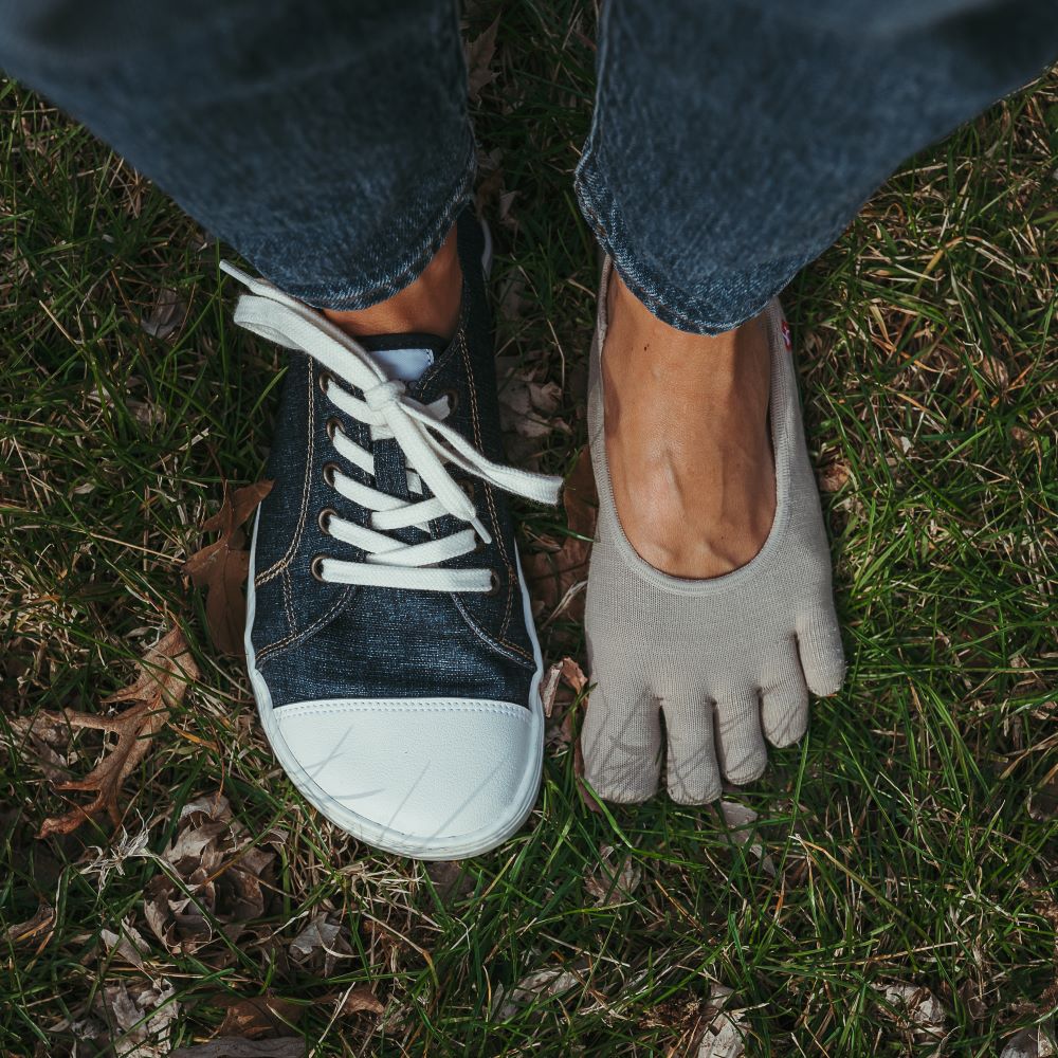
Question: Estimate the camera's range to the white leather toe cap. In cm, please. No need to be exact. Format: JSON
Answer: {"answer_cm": 51}

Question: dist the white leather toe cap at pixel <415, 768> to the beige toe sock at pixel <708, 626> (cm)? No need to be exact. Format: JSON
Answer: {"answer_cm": 12}

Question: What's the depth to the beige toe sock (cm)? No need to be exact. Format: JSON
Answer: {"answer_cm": 54}

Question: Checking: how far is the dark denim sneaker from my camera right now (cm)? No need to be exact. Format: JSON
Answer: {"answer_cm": 52}

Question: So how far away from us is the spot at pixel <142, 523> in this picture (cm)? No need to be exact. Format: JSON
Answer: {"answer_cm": 56}

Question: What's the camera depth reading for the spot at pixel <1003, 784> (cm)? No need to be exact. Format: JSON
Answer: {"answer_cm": 55}

